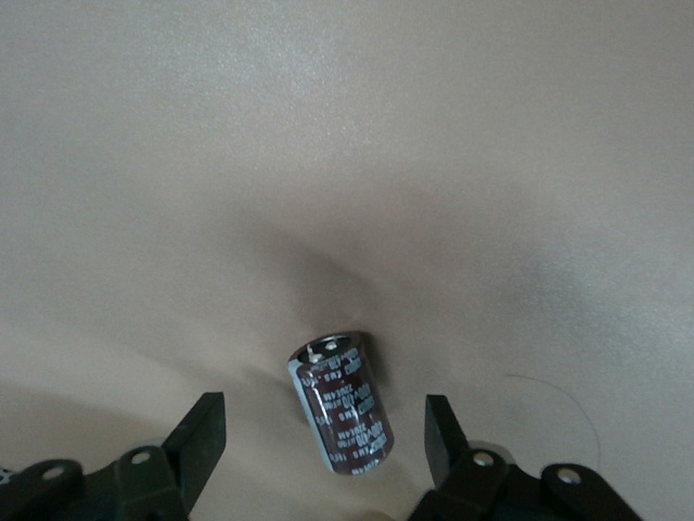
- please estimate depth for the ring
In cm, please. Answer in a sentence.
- I can't spot any ring.
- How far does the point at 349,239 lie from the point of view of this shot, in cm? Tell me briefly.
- Approximately 16.6 centimeters.
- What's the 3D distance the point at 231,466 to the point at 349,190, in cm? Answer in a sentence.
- My estimate is 13.5 centimeters.
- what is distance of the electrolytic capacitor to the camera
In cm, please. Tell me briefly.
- Looks like 15.2 centimeters.
